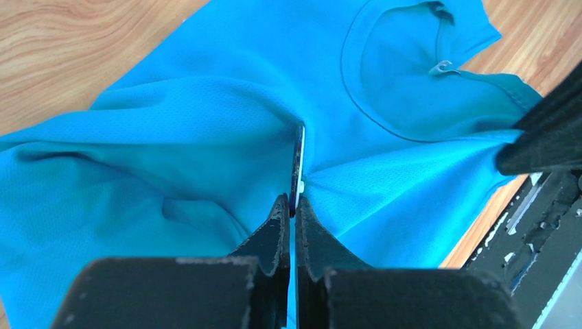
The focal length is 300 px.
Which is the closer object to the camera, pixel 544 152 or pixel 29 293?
pixel 544 152

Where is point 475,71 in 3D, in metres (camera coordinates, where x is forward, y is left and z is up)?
(0.275, -0.167, 0.090)

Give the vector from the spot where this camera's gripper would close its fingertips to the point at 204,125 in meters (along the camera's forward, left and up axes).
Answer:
(0.006, 0.047, 0.039)

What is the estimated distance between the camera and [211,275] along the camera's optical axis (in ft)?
0.11

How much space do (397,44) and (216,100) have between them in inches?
5.80

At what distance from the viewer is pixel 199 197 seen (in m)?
0.18

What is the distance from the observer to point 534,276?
311 millimetres

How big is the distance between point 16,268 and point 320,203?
15.7 cm

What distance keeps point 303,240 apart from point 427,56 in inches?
7.83

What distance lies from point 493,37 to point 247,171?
255 millimetres

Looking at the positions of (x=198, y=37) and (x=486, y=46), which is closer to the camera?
(x=198, y=37)

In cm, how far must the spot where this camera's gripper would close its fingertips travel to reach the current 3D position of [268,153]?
3.6

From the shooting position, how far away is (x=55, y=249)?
152 millimetres

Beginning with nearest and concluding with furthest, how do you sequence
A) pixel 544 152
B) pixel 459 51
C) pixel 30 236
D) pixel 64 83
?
pixel 544 152
pixel 30 236
pixel 64 83
pixel 459 51

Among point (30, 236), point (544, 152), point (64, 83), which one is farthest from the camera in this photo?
point (64, 83)

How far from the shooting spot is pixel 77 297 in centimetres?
3.3

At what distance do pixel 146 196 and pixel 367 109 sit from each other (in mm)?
146

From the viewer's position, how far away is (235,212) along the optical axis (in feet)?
0.59

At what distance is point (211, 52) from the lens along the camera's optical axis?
18.8 cm

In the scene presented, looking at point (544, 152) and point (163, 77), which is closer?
point (544, 152)

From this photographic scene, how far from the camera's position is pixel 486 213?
288 millimetres

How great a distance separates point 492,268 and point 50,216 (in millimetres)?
363

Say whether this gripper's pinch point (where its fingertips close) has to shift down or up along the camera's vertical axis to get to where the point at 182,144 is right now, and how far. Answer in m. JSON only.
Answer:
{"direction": "up", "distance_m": 0.030}

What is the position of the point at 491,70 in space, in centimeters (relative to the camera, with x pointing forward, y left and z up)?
(28.2, -18.7, 9.3)

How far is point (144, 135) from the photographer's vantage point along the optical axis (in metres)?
0.15

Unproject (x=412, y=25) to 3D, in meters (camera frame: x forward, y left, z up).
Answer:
(0.227, -0.089, 0.109)

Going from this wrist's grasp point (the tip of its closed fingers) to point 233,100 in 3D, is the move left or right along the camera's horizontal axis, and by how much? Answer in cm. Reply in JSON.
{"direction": "left", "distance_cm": 3.0}
